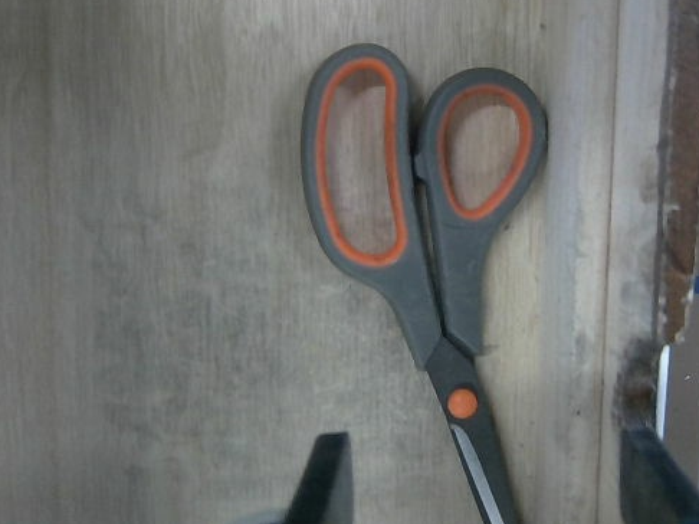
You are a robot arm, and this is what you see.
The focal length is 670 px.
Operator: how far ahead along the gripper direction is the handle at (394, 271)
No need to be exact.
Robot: roughly 53mm
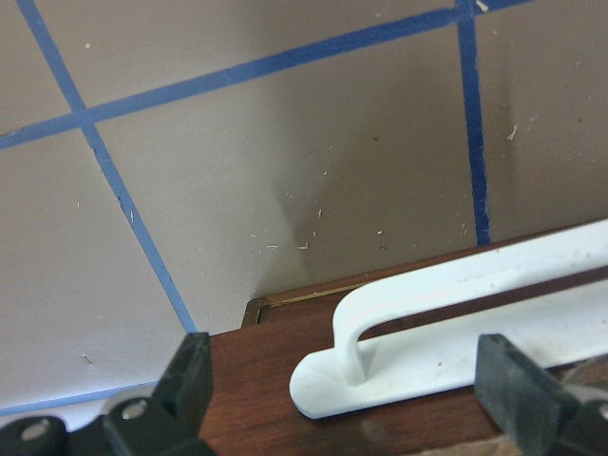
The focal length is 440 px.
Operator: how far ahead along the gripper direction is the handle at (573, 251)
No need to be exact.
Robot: roughly 15mm
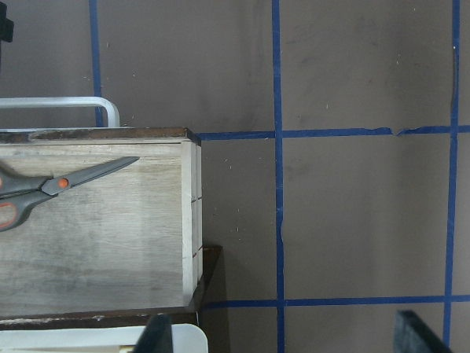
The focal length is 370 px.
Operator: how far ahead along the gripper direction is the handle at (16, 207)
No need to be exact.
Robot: roughly 217mm
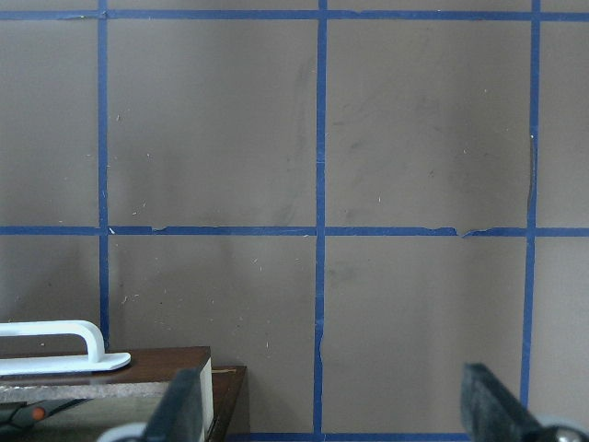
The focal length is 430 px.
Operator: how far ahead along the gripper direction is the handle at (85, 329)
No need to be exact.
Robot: roughly 194mm
